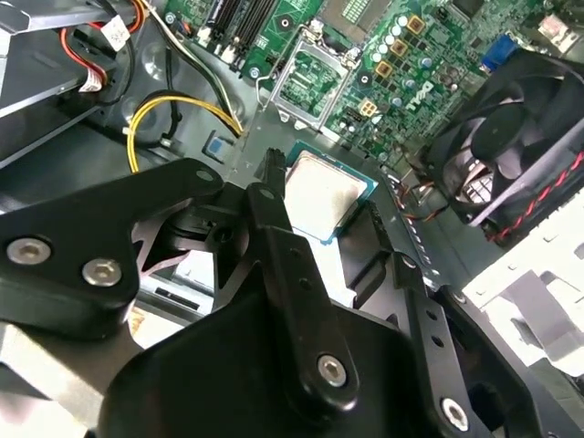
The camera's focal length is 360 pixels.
what is distance of pixel (490, 294) to the camera
Answer in centimeters. Answer: 19.9 cm
Would you say pixel (127, 337) or pixel (234, 78) is farther from the camera? Answer: Pixel (234, 78)
What is the distance between the camera and pixel (320, 288), in centimeters? Answer: 8.1 cm
Find the distance between pixel (537, 286) and the camera. Answer in centimeters. Answer: 32.7 cm
